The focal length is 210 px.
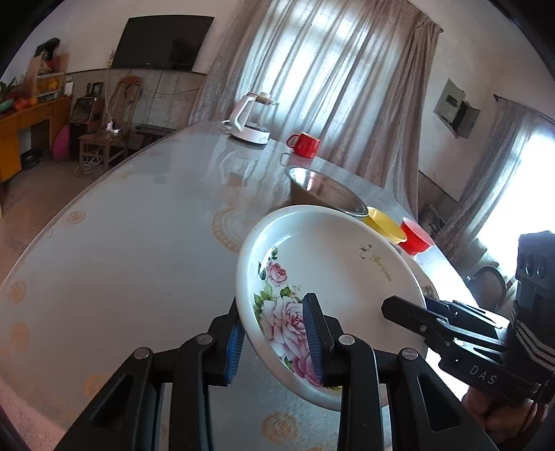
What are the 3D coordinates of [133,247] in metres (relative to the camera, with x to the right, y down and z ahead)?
(-0.142, 0.006, 0.177)

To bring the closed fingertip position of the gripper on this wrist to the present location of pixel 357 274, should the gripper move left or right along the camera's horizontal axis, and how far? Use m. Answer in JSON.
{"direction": "right", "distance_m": 0.066}

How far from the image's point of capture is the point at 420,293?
0.456 feet

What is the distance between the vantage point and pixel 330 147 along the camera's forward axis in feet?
5.91

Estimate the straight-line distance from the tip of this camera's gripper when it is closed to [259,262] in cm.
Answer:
2.4

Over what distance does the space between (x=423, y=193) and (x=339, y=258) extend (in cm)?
289.8

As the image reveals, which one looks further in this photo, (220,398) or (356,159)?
(356,159)

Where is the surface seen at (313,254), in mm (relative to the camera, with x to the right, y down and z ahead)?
(28, 10, 158)

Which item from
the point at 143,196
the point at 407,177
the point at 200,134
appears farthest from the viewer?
the point at 407,177

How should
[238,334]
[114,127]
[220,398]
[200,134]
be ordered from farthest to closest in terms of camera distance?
[114,127]
[200,134]
[220,398]
[238,334]

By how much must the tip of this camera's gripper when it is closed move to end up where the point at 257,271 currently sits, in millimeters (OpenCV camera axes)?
(-11, -17, -4)

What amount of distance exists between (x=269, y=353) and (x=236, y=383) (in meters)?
0.07

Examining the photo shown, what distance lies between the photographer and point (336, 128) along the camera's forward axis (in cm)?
169.0

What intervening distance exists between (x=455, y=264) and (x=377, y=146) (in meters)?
1.63

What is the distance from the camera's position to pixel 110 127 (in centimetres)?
129.7

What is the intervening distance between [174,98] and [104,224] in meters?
1.97

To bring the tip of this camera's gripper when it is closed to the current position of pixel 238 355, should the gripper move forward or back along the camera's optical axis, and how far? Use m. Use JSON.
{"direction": "back", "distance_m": 0.051}

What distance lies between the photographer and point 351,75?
1.34 metres

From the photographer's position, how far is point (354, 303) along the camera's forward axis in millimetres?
150

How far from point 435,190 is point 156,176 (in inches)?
122.90

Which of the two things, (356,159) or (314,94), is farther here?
(356,159)

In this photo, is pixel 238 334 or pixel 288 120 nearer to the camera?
pixel 238 334

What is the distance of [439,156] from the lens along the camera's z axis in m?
1.94

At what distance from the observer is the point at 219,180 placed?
355 mm

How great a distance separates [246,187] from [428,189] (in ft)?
9.38

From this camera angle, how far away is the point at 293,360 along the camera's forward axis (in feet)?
0.34

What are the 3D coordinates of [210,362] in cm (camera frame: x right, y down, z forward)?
(-2.4, 4.5, 6.8)
